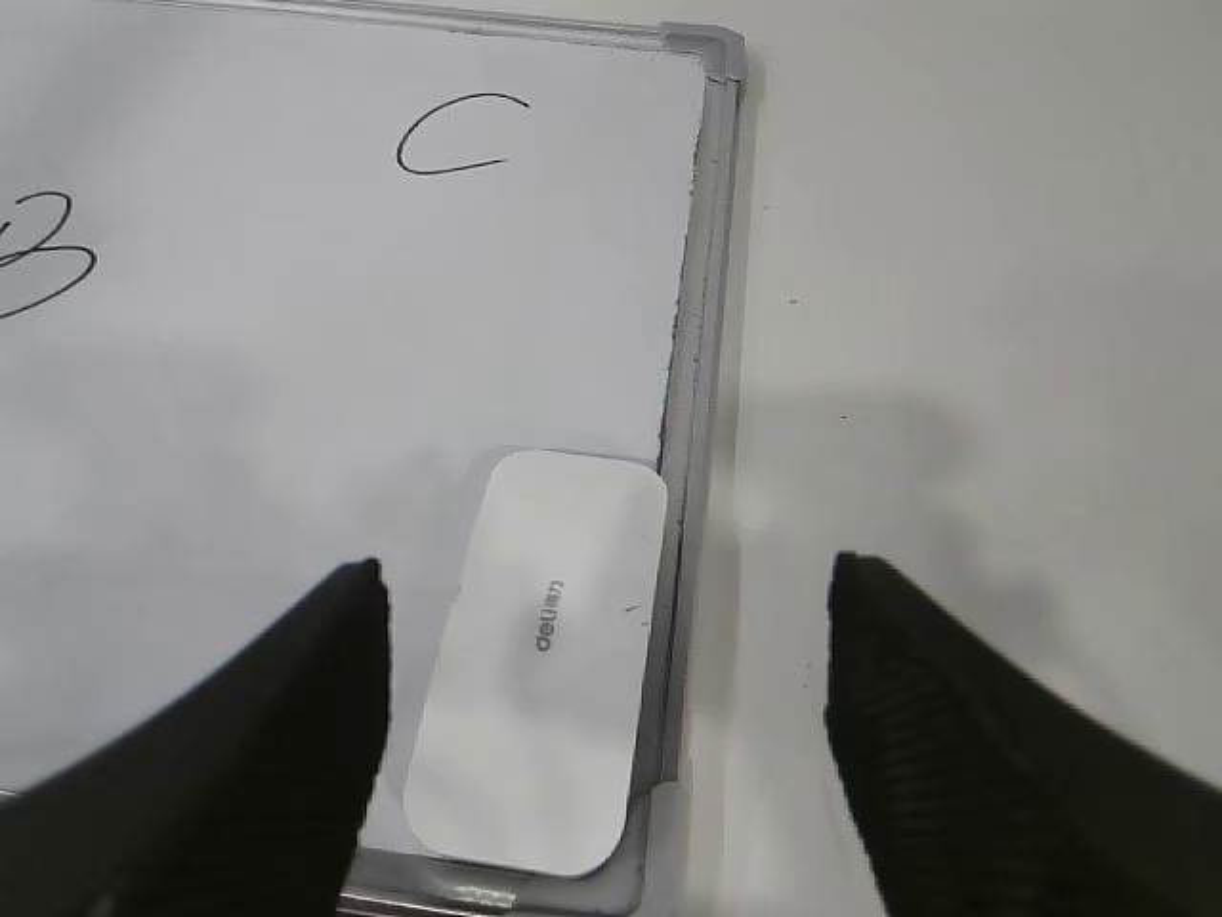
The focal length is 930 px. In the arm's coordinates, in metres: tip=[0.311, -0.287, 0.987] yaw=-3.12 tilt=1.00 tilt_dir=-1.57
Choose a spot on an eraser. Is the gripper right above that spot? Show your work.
Eraser: at (541, 660)
Where the gripper would land: (579, 839)
Offset right in the picture ~ -0.011 m
Offset up in the picture ~ 0.049 m
Picture right, in the arm's axes = (cos(yaw), sin(yaw)) = (cos(-3.12), sin(-3.12)) = (-1.000, -0.022)
Picture up, in the arm's axes = (-sin(yaw), cos(yaw)) = (0.022, -1.000)
Move = offset right * picture right + offset up * picture up = -0.011 * (-1.000, -0.022) + 0.049 * (0.022, -1.000) = (0.012, -0.049) m
Target = tip + move = (0.311, -0.287) + (0.012, -0.049) = (0.323, -0.336) m
Length of the move = sqrt(0.012**2 + (-0.049)**2) = 0.050 m
Lined up (within 0.02 m)? 0.050 >= 0.02, so no
